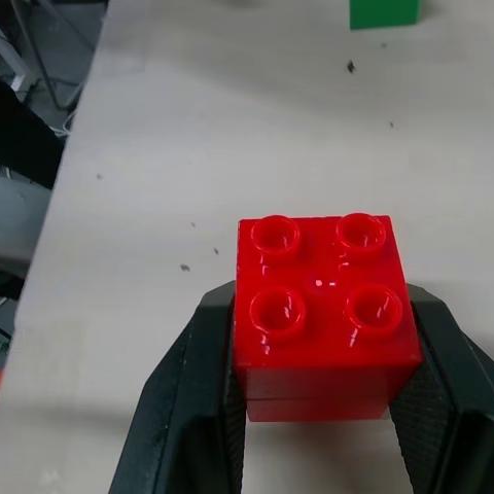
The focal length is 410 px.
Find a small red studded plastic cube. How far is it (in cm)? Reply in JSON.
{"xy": [325, 340], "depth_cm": 6.6}
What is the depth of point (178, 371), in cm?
6.6
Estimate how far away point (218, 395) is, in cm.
6.1
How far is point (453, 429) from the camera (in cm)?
6.0
